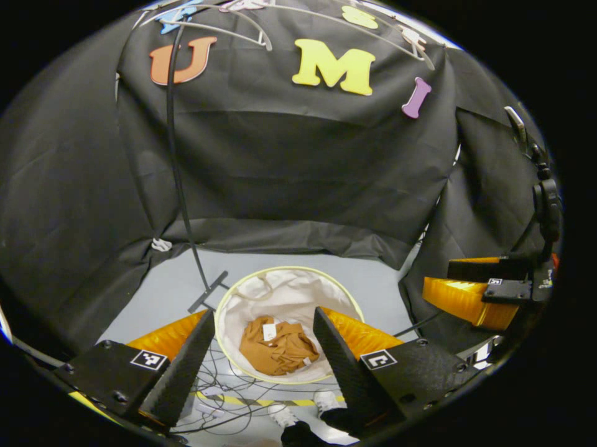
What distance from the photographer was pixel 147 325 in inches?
26.50

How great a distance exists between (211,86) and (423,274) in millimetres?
1435

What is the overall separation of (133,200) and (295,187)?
2.598 ft

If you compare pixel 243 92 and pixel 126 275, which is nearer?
pixel 243 92

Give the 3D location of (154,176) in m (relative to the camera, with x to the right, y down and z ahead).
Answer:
(-0.648, -0.253, 0.726)

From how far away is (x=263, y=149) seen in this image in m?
0.716

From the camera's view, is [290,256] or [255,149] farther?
[290,256]

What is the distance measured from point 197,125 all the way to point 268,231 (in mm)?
708

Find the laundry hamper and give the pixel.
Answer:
[290,277]

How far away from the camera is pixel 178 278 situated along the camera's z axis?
0.924 metres

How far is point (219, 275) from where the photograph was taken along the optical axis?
101.2cm

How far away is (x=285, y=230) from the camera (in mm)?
1087

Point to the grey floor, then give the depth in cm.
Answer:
(169,291), 85.2 cm

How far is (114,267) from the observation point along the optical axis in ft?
2.445

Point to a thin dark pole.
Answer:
(176,173)

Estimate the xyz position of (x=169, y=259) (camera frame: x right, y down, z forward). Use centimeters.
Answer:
(-76.3, 24.7, 100.6)

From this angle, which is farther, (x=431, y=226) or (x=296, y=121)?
(x=431, y=226)

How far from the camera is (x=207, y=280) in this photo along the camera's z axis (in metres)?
0.983

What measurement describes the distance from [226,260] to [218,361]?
0.664 meters

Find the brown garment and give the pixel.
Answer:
(277, 347)

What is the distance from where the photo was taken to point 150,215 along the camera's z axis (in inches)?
33.71
